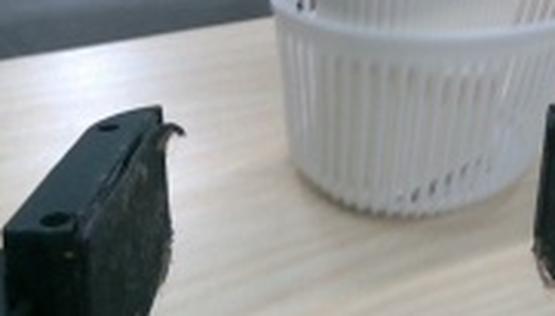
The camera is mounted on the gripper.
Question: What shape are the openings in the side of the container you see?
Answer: Narrow vertical slots

Question: Please report the distance between the lens and the white basket at pixel (421, 105). (Unit: metres) Number only.
Answer: 0.265

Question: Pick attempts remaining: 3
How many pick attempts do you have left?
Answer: 3 attempts

Question: Along the viewing direction, how far away is the point at (504, 10), in metres? Number only.
Answer: 0.277

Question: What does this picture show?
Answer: It shows a white slatted plastic basket on a light wood-grain surface, seen between my dark gripper fingers.

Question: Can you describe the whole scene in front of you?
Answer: A white plastic basket with slatted sides stands on a pale wood-grain surface. My two dark gripper fingers show at the left and right, and the left one has a worn pad with a bit peeling off at the top. A dark grey area is visible beyond the edge of the surface.

Question: Is the point at (271, 182) located more distant from the camera compared to the point at (280, 29)?
Answer: Yes.

